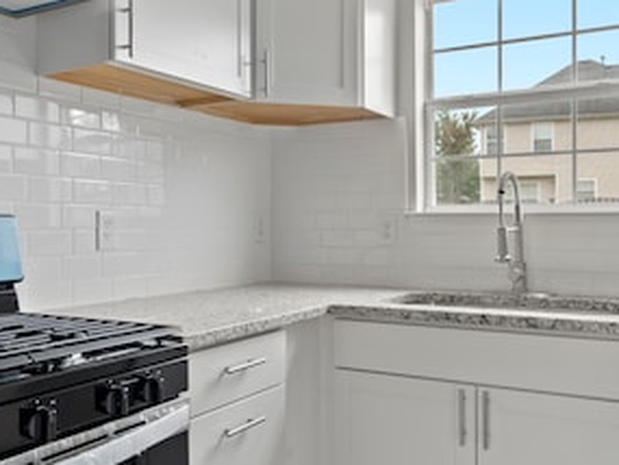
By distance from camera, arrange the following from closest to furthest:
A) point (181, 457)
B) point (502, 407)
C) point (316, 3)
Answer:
point (181, 457)
point (502, 407)
point (316, 3)

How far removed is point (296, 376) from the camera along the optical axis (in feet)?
6.72

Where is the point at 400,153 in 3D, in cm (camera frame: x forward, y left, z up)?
(273, -36, 32)

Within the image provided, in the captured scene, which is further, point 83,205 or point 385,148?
point 385,148

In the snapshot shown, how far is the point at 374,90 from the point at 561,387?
126cm

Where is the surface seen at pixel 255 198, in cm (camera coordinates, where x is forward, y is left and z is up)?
(289, 23, 14)

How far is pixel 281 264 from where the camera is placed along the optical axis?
2.98 m

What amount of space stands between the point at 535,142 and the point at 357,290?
878mm

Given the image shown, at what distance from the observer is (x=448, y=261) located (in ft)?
8.63

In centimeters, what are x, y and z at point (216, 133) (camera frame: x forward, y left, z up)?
(265, 36, 38)

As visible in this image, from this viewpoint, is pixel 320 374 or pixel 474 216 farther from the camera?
pixel 474 216

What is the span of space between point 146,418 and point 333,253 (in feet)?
5.10

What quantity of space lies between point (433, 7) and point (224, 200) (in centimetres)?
115

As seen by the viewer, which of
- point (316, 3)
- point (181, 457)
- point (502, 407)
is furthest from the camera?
point (316, 3)

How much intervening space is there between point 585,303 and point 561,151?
1.97ft

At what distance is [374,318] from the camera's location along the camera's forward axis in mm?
2097

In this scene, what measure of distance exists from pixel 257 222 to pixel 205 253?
0.36m

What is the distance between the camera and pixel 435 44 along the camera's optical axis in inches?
110

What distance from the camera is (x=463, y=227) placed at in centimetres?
261

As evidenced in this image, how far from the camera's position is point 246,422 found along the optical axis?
180 cm

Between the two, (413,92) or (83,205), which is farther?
(413,92)

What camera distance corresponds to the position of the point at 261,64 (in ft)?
7.61

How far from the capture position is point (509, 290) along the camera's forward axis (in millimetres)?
2508
